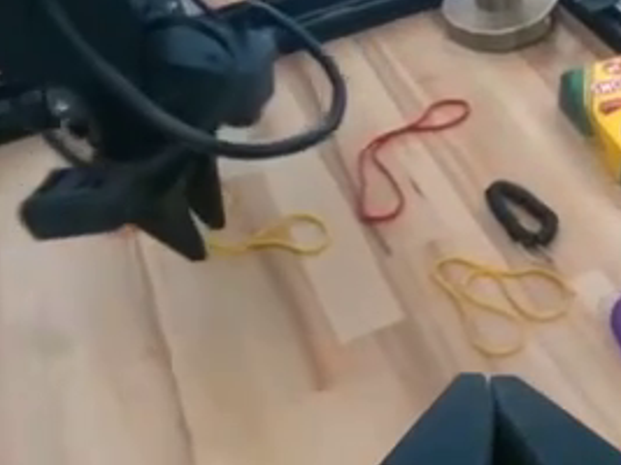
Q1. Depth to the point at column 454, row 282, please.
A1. 44.8 cm

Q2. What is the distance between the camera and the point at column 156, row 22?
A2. 37.9 cm

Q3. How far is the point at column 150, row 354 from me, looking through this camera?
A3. 45.8 cm

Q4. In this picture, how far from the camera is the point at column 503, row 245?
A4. 46.1 cm

